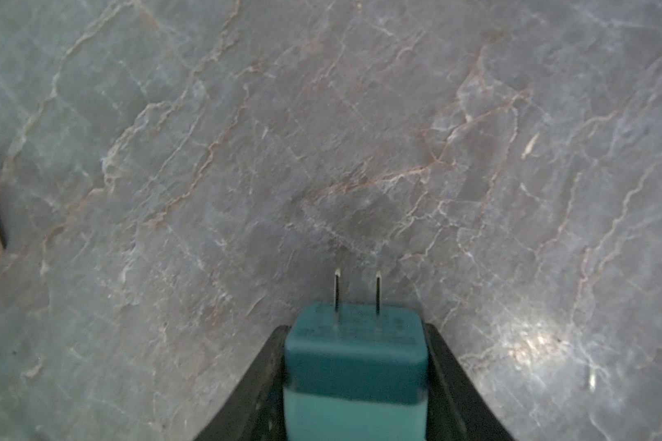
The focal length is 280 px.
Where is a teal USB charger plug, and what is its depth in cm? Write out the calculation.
Location: (356, 353)
Endpoints: (284, 357), (427, 357)
Size in pixels = 427 - 284 = 143 px
True size ~ 4.0 cm
Depth = focal length * true size / size in pixels = 280 * 4.0 / 143 = 7.8 cm
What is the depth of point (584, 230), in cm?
9.1
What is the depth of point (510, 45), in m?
0.092
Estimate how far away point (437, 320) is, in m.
0.098
